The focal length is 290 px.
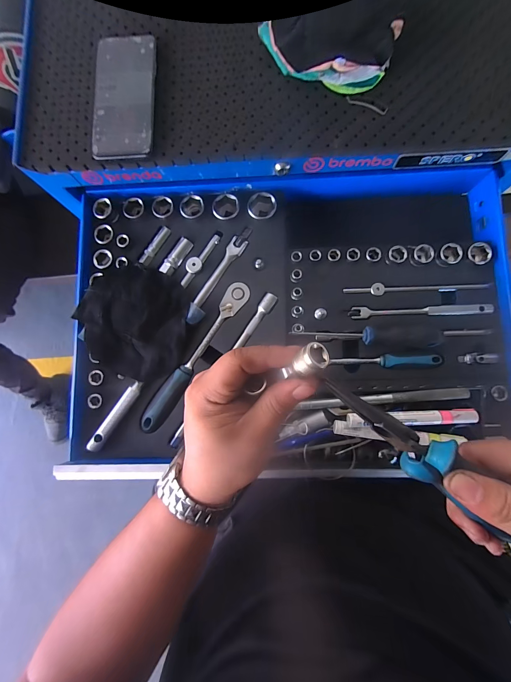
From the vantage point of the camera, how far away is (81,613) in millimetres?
242

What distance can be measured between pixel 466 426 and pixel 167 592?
1.118 feet

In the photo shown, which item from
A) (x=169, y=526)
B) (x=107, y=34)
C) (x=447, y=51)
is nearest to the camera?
(x=169, y=526)

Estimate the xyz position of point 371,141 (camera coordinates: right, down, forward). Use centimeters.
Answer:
(13.8, -23.6, 34.9)

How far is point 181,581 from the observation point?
0.243 m

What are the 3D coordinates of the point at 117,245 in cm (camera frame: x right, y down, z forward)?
(-19.9, -13.7, 42.5)

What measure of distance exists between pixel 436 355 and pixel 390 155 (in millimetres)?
261

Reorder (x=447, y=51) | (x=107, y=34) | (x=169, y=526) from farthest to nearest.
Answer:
1. (x=107, y=34)
2. (x=447, y=51)
3. (x=169, y=526)

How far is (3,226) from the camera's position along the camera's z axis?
0.795 m

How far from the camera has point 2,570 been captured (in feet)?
4.006

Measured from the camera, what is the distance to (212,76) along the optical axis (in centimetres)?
36.9

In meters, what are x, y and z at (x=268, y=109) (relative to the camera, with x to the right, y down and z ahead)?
(0.015, -0.281, 0.358)

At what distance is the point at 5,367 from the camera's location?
102.9cm

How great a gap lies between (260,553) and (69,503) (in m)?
1.372

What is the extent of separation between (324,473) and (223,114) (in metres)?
0.445

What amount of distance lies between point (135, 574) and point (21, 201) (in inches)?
39.85

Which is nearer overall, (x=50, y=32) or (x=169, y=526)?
(x=169, y=526)

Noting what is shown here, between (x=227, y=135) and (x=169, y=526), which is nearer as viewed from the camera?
(x=169, y=526)

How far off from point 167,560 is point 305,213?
0.424m

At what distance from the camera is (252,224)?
42.8 cm

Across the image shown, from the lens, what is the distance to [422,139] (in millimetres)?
345

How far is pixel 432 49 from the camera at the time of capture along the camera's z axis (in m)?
0.351

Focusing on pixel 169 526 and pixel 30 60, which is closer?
pixel 169 526
